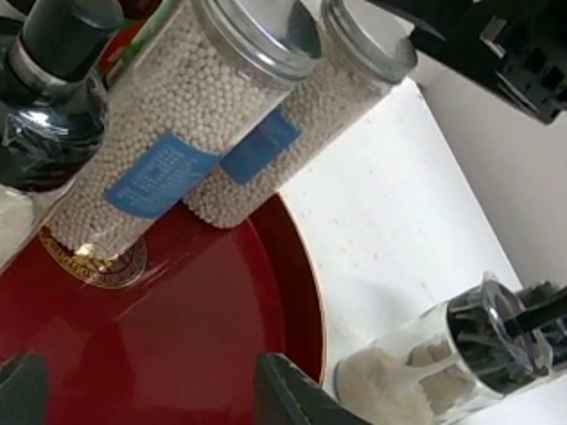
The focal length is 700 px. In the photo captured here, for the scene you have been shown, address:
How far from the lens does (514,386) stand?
397mm

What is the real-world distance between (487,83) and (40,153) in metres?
0.241

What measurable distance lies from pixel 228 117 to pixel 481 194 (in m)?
0.683

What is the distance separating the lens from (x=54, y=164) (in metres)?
0.217

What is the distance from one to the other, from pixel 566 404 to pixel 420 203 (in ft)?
0.779

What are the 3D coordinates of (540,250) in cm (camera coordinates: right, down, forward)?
(29.2, 4.6, 86.0)

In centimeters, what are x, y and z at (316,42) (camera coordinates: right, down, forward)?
(1.2, -6.9, 30.1)

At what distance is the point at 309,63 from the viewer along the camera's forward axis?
0.291 m

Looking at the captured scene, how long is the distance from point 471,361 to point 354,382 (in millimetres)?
75

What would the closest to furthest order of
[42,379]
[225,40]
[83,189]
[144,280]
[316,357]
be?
[42,379]
[225,40]
[83,189]
[144,280]
[316,357]

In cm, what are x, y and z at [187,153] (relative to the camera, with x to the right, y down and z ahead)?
(-4.2, -2.5, 30.2)

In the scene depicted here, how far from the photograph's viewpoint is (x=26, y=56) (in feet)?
0.676

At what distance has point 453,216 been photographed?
77.1 cm

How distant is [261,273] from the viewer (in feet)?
1.475

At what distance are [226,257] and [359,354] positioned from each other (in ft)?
0.345

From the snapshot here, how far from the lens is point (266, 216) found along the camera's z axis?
47.1 centimetres

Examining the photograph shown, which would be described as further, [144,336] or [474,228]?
[474,228]

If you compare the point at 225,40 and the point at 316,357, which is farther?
the point at 316,357

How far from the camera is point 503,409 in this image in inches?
23.56

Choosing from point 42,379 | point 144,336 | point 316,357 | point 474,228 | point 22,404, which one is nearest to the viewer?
point 22,404

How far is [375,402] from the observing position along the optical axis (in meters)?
0.422

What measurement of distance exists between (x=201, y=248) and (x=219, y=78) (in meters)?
0.159

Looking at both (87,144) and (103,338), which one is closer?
(87,144)
